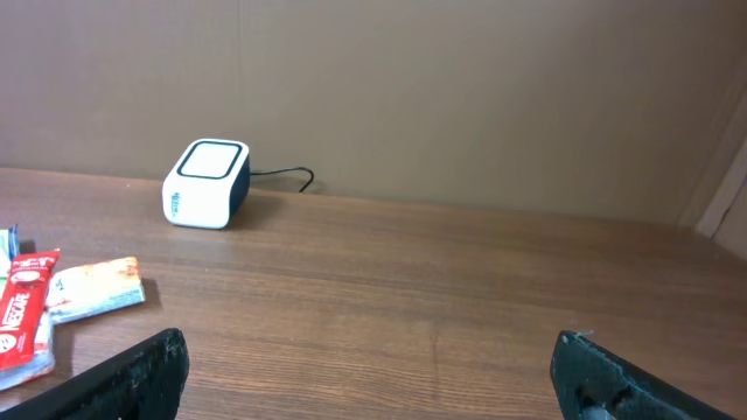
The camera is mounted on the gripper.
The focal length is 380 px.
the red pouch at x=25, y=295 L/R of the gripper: Left
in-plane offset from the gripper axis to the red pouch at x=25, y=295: 28.6 centimeters to the left, 12.2 centimeters down
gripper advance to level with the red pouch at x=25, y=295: 17.8 centimeters
